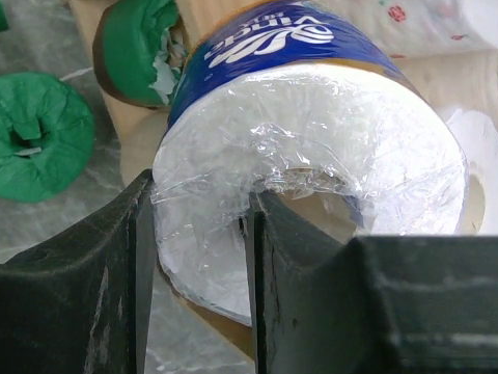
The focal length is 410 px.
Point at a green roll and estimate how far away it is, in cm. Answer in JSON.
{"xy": [22, 131], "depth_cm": 34.7}
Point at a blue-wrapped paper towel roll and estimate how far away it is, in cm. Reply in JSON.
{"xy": [292, 105], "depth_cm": 11.6}
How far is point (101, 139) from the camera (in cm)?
49.7
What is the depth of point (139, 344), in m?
0.097
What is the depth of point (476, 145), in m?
0.230
